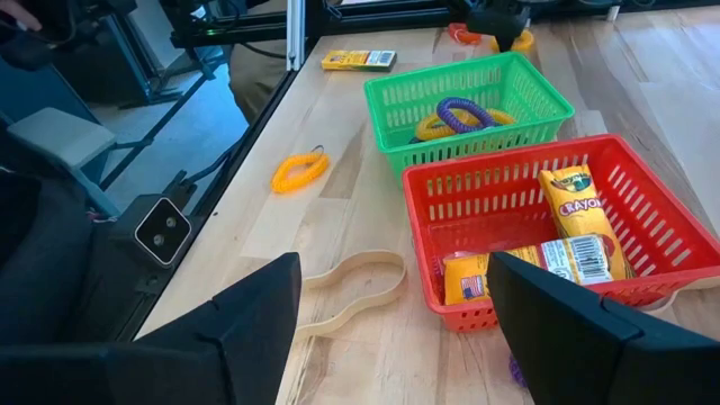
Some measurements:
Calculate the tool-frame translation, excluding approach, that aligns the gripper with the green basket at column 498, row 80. To line the gripper up with the green basket at column 498, row 80 in its own frame, it should move 11.9 cm right and 4.2 cm up.
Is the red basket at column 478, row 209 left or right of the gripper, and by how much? In the left-right direction, the red basket at column 478, row 209 is displaced from the claw by 7.6 cm right.
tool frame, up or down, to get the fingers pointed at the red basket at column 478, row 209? To aim directly at the red basket at column 478, row 209, the end effector must shift, in its own frame, down.
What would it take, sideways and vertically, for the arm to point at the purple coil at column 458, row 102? The lateral and vertical move bringing the gripper in line with the purple coil at column 458, row 102 is 7.1 cm right and 2.4 cm up.
